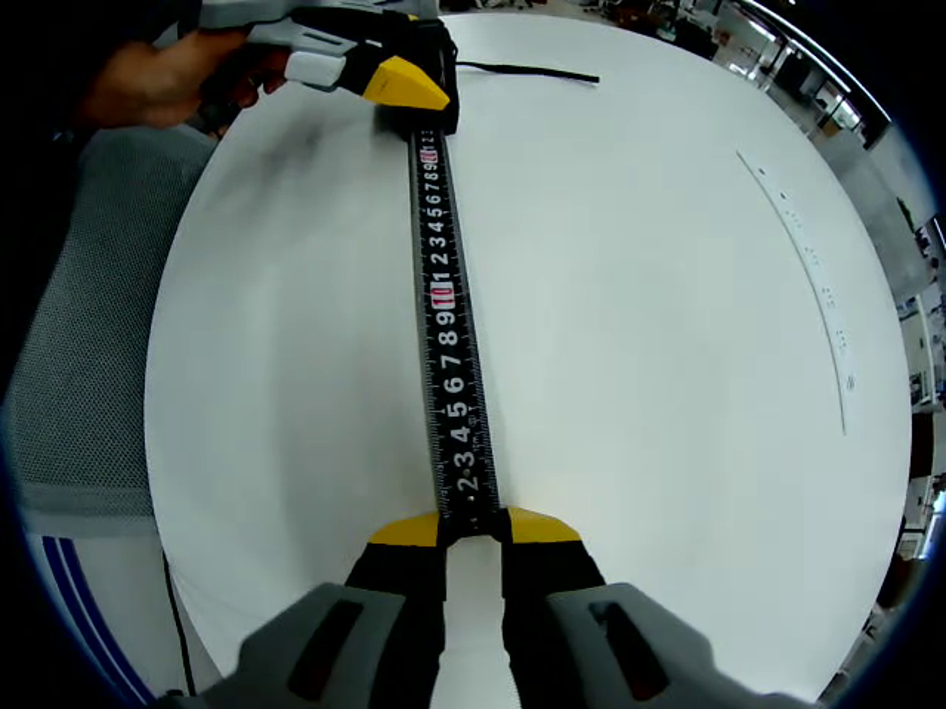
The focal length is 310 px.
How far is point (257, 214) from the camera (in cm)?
16.9
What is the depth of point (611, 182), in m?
0.162
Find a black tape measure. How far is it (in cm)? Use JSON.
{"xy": [458, 424], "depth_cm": 12.1}
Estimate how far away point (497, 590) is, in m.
0.116
